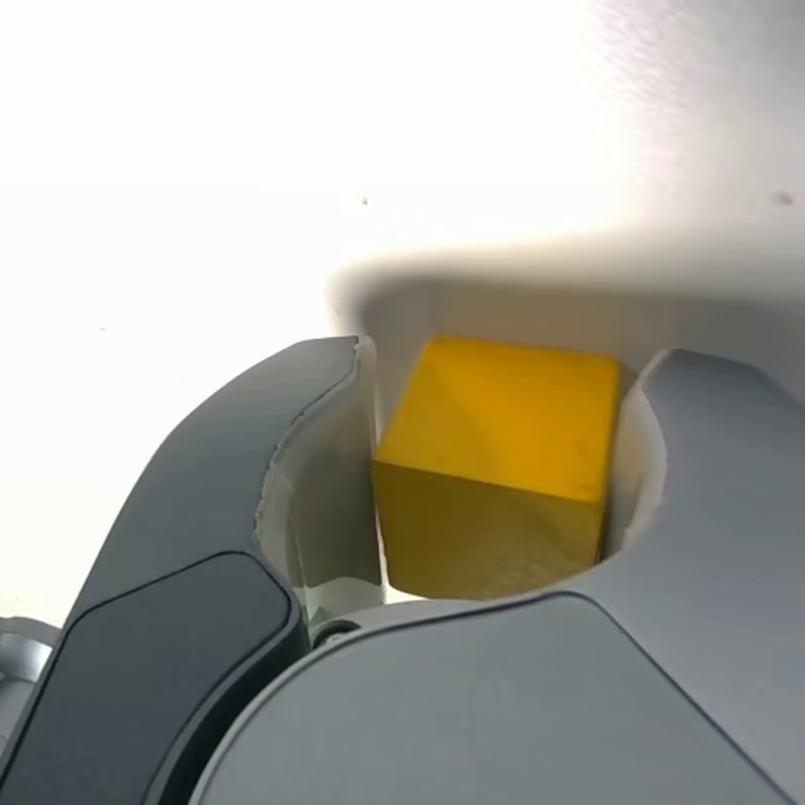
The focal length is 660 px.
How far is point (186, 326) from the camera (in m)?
0.17
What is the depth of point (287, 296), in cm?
15.2
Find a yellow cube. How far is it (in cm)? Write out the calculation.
Location: (492, 460)
Opposite edges: (374, 458), (606, 488)
Size in the image = √((606 − 374)² + (488 − 458)²) = 234 px
Actual size ≈ 3.7 cm
Distance = focal length × actual size ÷ size in the image = 660 × 3.7 ÷ 234 = 10.4 cm
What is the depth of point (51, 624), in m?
0.37
